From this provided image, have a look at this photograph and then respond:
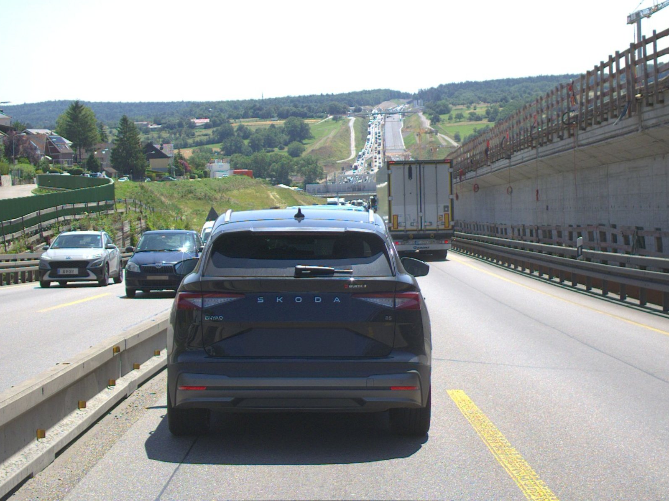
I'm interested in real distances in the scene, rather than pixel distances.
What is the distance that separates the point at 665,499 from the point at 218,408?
2.74 m

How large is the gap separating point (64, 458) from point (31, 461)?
2.13 ft

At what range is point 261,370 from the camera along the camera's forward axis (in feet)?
29.5

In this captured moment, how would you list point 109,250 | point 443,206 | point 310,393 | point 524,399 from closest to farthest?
1. point 310,393
2. point 524,399
3. point 109,250
4. point 443,206

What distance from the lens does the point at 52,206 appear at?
53.4 meters

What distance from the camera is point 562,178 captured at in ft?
204

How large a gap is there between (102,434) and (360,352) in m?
2.28

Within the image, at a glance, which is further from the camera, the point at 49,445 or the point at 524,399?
the point at 524,399

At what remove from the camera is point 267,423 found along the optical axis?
9.35 m

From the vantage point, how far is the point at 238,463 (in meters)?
9.04

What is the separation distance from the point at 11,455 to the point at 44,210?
44.9 meters

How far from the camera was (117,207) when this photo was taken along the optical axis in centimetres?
6866

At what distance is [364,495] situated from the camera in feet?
26.4

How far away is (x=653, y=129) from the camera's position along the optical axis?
3811 centimetres

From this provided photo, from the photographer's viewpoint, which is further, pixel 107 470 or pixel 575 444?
pixel 575 444

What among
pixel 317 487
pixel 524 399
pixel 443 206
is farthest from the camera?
pixel 443 206

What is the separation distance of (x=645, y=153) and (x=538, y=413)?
3265cm

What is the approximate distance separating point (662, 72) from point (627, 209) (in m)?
11.6

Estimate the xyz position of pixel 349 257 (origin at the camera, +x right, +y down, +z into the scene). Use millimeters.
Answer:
(94, 45, 9116)

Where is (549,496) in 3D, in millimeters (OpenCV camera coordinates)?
(1199, 1364, 7991)

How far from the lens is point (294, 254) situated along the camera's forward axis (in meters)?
9.03

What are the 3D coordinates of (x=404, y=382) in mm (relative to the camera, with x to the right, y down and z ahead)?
(434, 815, 8922)

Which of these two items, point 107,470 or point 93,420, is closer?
point 107,470
